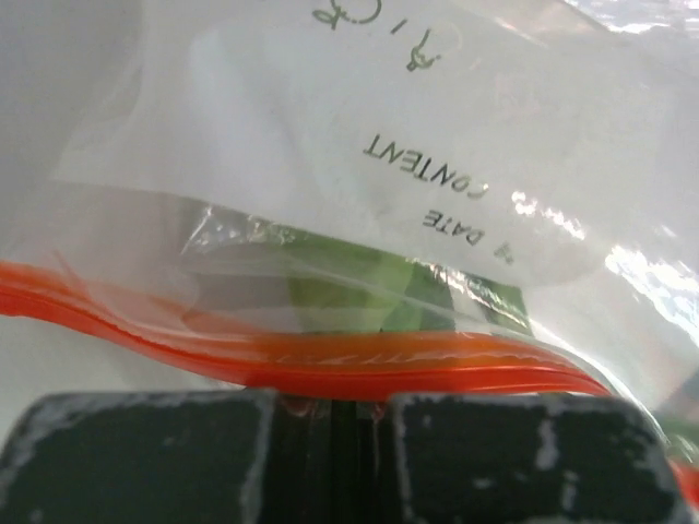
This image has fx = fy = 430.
What's the distance from my viewpoint to pixel (482, 103), in cm? Round it. Just the number. 19
Give me the range from the camera to pixel (211, 162). Answer in cm. Round it. Just the number. 15
How much distance separates the camera from pixel (164, 112), in cm? Round it. Just the number. 14
If you stretched a string from pixel (164, 112) straight to pixel (482, 103), how long would it be, in cm? Round it. Just the number. 13
